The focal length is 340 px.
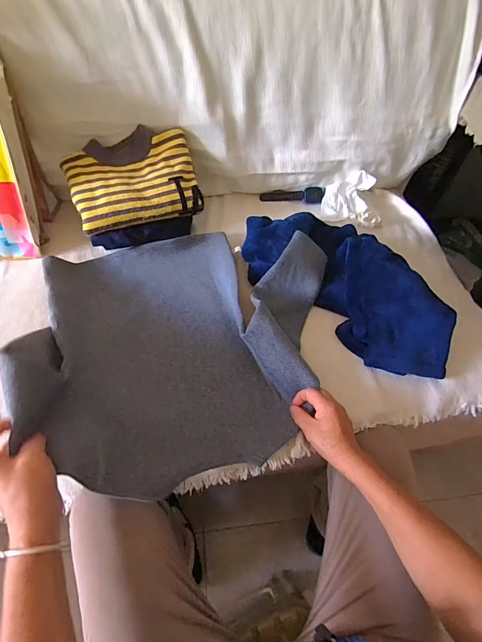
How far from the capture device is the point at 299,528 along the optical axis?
78.2 centimetres

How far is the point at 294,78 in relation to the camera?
67.3 cm

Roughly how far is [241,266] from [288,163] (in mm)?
297

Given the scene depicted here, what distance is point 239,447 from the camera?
1.655ft

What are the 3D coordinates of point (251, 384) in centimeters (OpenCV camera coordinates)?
(1.8, 10.5, 55.7)

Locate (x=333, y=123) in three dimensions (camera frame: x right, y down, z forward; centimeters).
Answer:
(20.3, -43.3, 74.2)

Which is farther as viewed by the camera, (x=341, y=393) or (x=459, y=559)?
(x=341, y=393)

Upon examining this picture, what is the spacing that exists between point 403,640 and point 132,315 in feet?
1.912

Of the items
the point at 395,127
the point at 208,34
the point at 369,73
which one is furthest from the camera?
the point at 395,127

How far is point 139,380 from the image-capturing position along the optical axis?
528 mm

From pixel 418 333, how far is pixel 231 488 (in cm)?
55.0

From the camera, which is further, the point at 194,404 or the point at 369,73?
the point at 369,73

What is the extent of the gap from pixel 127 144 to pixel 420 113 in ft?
2.113

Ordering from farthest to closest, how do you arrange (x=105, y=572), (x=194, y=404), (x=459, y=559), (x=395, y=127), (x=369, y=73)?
1. (x=395, y=127)
2. (x=369, y=73)
3. (x=194, y=404)
4. (x=105, y=572)
5. (x=459, y=559)

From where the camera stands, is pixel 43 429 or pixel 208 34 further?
pixel 208 34

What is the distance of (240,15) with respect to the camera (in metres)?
0.599

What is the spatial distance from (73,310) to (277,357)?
13.49 inches

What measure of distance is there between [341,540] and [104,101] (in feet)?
2.841

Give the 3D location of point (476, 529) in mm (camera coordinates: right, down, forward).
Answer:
(593, 527, 854)

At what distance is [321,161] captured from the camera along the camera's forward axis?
79.6 cm

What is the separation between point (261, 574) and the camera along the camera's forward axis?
0.765 m

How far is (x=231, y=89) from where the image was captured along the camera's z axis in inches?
26.32

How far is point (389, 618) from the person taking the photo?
408mm
